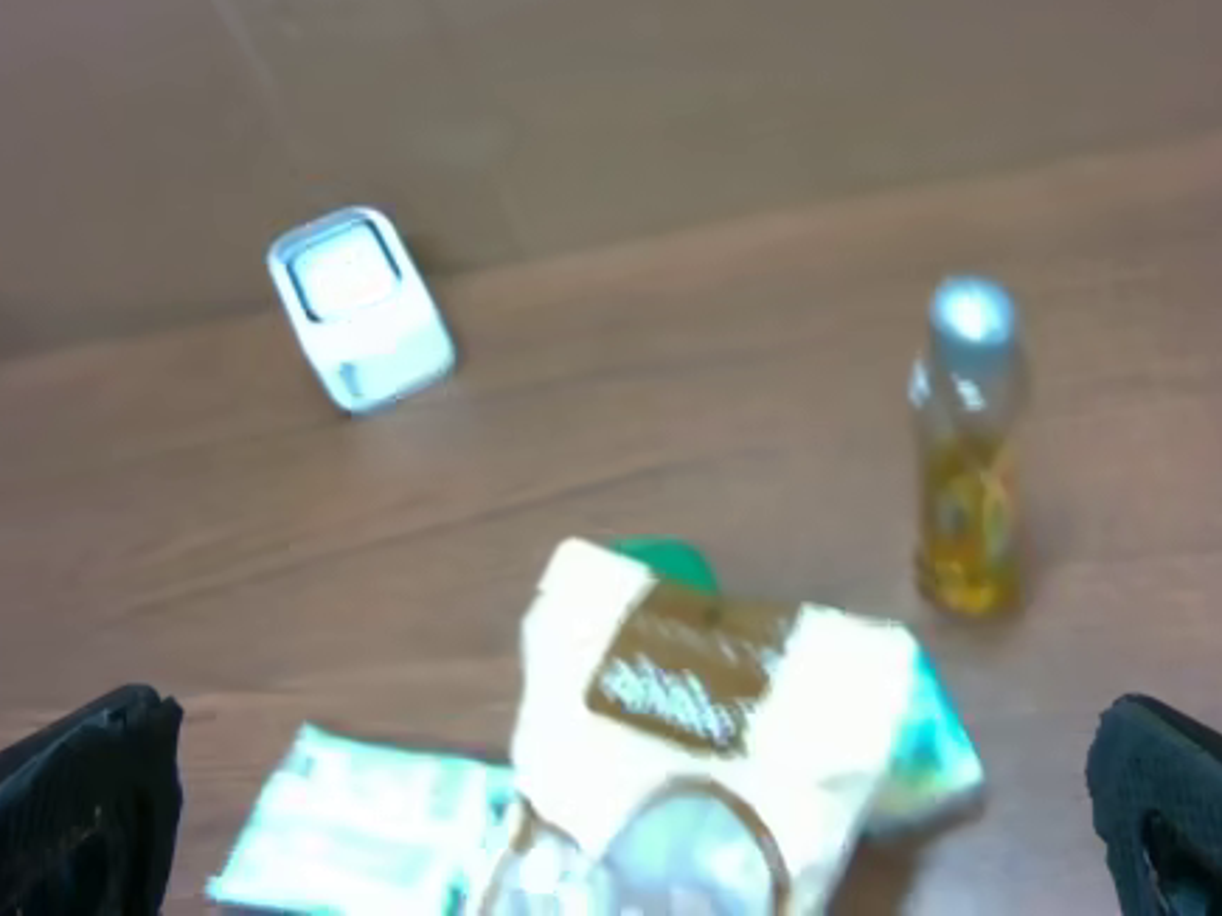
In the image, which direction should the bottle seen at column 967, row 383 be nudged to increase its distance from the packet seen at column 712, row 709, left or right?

right

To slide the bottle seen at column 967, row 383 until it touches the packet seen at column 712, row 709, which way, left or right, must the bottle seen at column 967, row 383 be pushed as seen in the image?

left

